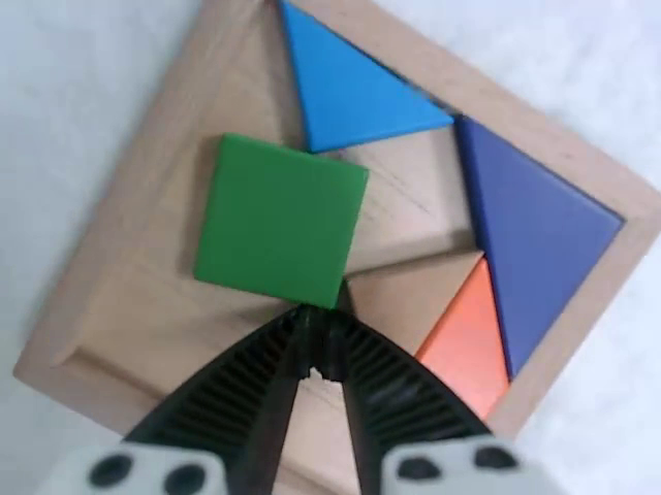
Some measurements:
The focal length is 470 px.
> Checking: how far is the green square located at (281, 221) from the light blue triangle located at (351, 87)?
37 mm
> please estimate depth for the light blue triangle located at (351, 87)
113 mm
> distance the spot at (628, 271) and the dark blue triangle located at (537, 237)
25 mm
> So how far away from us is the dark blue triangle located at (537, 237) in this picture?
117 mm
> Report the depth value at the spot at (458, 105).
113 mm
> what is distance of the green square located at (281, 221) to the camera
116 mm
> How far off is the spot at (329, 98) from whoever took this picture?
113 mm
